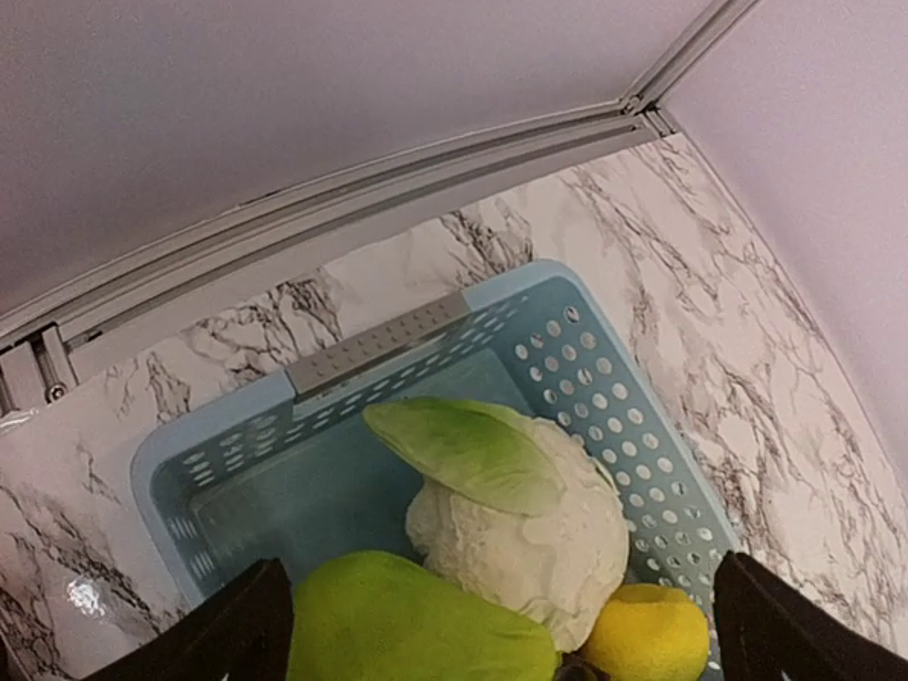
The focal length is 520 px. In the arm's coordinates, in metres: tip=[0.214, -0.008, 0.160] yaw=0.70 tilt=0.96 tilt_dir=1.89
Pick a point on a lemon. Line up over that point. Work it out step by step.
Lemon: pixel (649, 635)
Spot straight below the gripper: (395, 575)
Gap right in the image ≈ 0.124 m
Gap up in the image ≈ -0.035 m
Image right, in the arm's axes = (cos(yaw), sin(yaw)) = (cos(0.70), sin(0.70)) = (0.765, 0.644)
Image up, in the arm's axes = (-sin(yaw), cos(yaw)) = (-0.644, 0.765)
Move = gap right · image right + gap up · image up = 0.124 · (0.765, 0.644) + (-0.035) · (-0.644, 0.765) = (0.117, 0.053) m
Target = tip + move = (0.214, -0.008) + (0.117, 0.053) = (0.331, 0.045) m
Length of the move = √(0.117² + 0.053²) = 0.128 m
Lined up before the move (within 0.02 m)? 0.128 ≥ 0.02, so no
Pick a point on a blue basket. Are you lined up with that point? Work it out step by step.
Blue basket: pixel (276, 471)
Spot straight below the gripper: (395, 575)
Gap right in the image ≈ -0.038 m
Gap up in the image ≈ 0.042 m
Image right, in the arm's axes = (cos(yaw), sin(yaw)) = (cos(0.70), sin(0.70)) = (0.765, 0.644)
Image up, in the arm's axes = (-sin(yaw), cos(yaw)) = (-0.644, 0.765)
Move = gap right · image right + gap up · image up = -0.038 · (0.765, 0.644) + 0.042 · (-0.644, 0.765) = (-0.056, 0.008) m
Target = tip + move = (0.214, -0.008) + (-0.056, 0.008) = (0.158, 0.000) m
Length of the move = √((-0.056)² + 0.008²) = 0.057 m
Lined up (within 0.02 m)? 0.057 ≥ 0.02, so no
